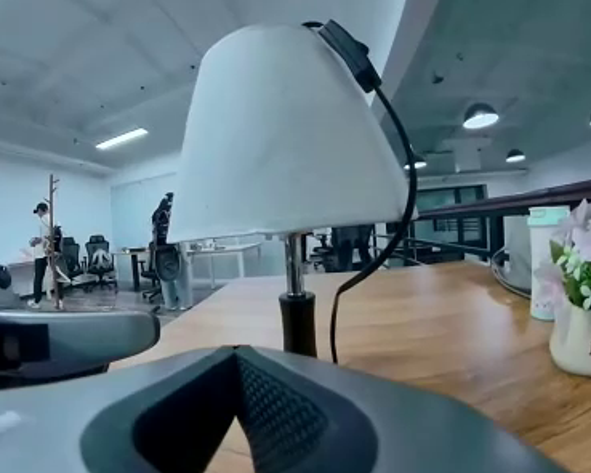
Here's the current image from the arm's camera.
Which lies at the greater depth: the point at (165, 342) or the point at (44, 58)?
point at (44, 58)

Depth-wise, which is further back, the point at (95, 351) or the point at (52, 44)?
point at (52, 44)

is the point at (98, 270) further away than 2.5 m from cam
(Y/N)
Y.

